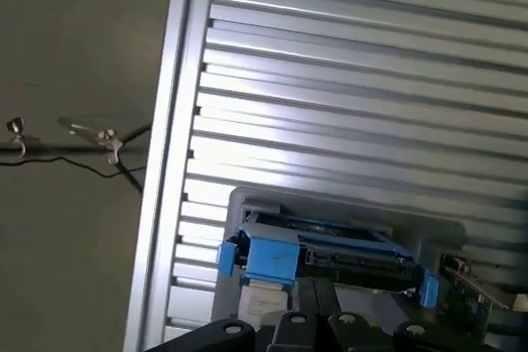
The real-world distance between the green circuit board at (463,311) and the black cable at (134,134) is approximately 71 cm.
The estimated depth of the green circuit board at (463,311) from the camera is 31 cm.
